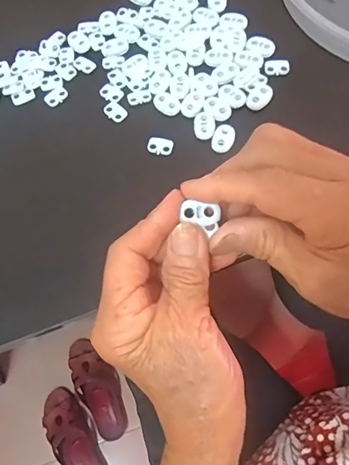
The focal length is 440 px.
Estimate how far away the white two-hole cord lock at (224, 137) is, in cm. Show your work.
Edges: (223, 124), (223, 153)
Actual size ~ 2.1 cm
Size in the image = 153 - 124 = 29 px
Depth = focal length * actual size / size in the image = 440 * 2.1 / 29 = 31.9 cm
